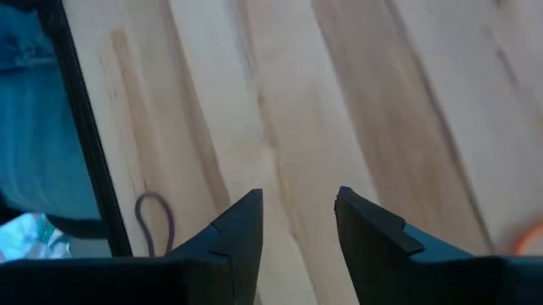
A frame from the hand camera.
How far off is pixel (64, 63) from whoever took this picture? In metres, please. Answer in a sentence.
Relative to the camera, pixel (64, 63) sits at a depth of 0.221 m.
What distance separates pixel (488, 27) from the camera? In metres, please. Answer in a sentence.
The z-distance from the camera to pixel (488, 27) is 0.129 m.
Please compute the straight-line distance between pixel (204, 111) and pixel (64, 63). In metres, please. Answer in a sentence.
Taking depth into account, pixel (204, 111) and pixel (64, 63) are 0.138 m apart.
Estimate the depth separation of pixel (217, 24) relative to pixel (445, 229). In metres, please. Answer in a sentence.
Depth-wise, pixel (217, 24) exceeds pixel (445, 229) by 0.038 m.
Find the real distance, not the image one, between pixel (217, 24) and pixel (525, 14). In metres, please. Answer in a sentence.
As the crow flies, pixel (217, 24) to pixel (525, 14) is 0.161 m.
Would you say pixel (525, 14) lies more than 0.058 m from where the camera is? Yes or no?
Yes
